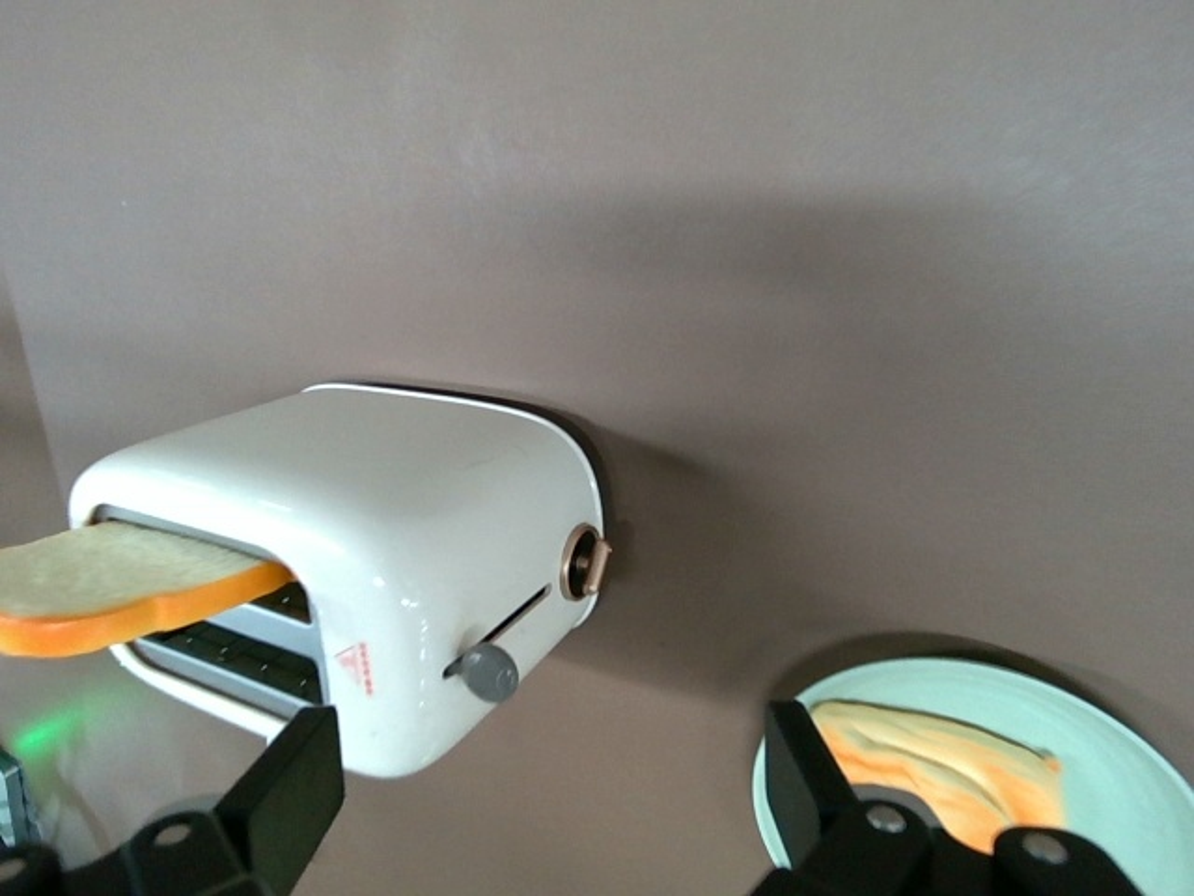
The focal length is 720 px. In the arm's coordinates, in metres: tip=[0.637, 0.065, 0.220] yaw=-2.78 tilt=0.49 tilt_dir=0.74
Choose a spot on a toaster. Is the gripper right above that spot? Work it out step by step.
Toaster: at (433, 521)
Where the gripper would land: (793, 432)
Error right in the picture ≈ -0.114 m
Error up in the picture ≈ -0.016 m
Picture right, in the arm's axes = (cos(yaw), sin(yaw)) = (cos(-2.78), sin(-2.78)) = (-0.935, -0.354)
Picture up, in the arm's axes = (-sin(yaw), cos(yaw)) = (0.354, -0.935)
Move = error right · picture right + error up · picture up = -0.114 · (-0.935, -0.354) + (-0.016) · (0.354, -0.935) = (0.101, 0.055) m
New position = tip + move = (0.637, 0.065) + (0.101, 0.055) = (0.738, 0.120) m
Length of the move = √(0.101² + 0.055²) = 0.115 m
Lined up (within 0.02 m)? 0.115 ≥ 0.02, so no
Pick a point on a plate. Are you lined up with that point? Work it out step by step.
Plate: at (1129, 803)
Where the gripper would land: (793, 432)
Error right in the picture ≈ 0.159 m
Error up in the picture ≈ -0.153 m
Picture right, in the arm's axes = (cos(yaw), sin(yaw)) = (cos(-2.78), sin(-2.78)) = (-0.935, -0.354)
Picture up, in the arm's axes = (-sin(yaw), cos(yaw)) = (0.354, -0.935)
Move = error right · picture right + error up · picture up = 0.159 · (-0.935, -0.354) + (-0.153) · (0.354, -0.935) = (-0.203, 0.087) m
New position = tip + move = (0.637, 0.065) + (-0.203, 0.087) = (0.434, 0.152) m
Length of the move = √((-0.203)² + 0.087²) = 0.221 m
Lined up (within 0.02 m)? 0.221 ≥ 0.02, so no
